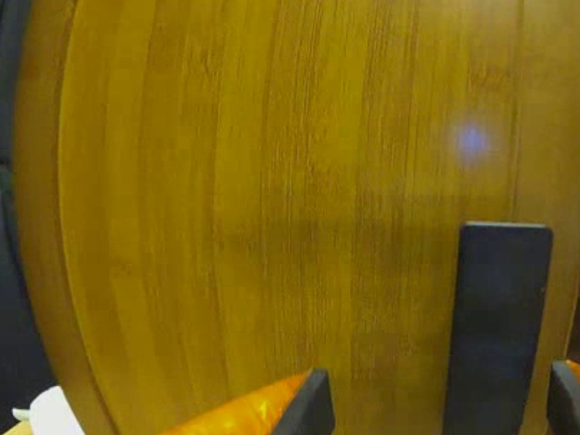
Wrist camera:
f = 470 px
**How much distance separates the camera from the spot at pixel (x=115, y=429) (mm)? Roughly is fine. Return JSON.**
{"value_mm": 278}

**which of the spot at pixel (x=563, y=101) and the spot at pixel (x=191, y=50) does the camera see from farther away
Return JSON.**
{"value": "spot at pixel (x=191, y=50)"}

**From the wooden shoe cabinet at (x=316, y=118), how far is the dark vertical handle at (x=494, y=358) (mm)? Roughly is fine. Return JSON.**
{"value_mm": 137}

**how far away is the spot at pixel (x=563, y=101) from the spot at pixel (x=115, y=429)
[mm] Roughly is fine. Return JSON.**
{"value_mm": 352}

**From the camera's point of view, which is nearer: the dark vertical handle at (x=494, y=358) or the spot at pixel (x=249, y=274)? Return JSON.**
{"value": "dark vertical handle at (x=494, y=358)"}

**Tell me: the spot at pixel (x=494, y=76) or the spot at pixel (x=230, y=109), which is nearer the camera? Return JSON.**
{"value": "spot at pixel (x=494, y=76)"}

**Report the depth value at the wooden shoe cabinet at (x=316, y=118). [mm] Roughly is fine. Return JSON.**
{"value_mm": 185}

**What's the camera depth reading for the spot at pixel (x=292, y=345) (mm)? Roughly is fine. Return JSON.**
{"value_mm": 216}

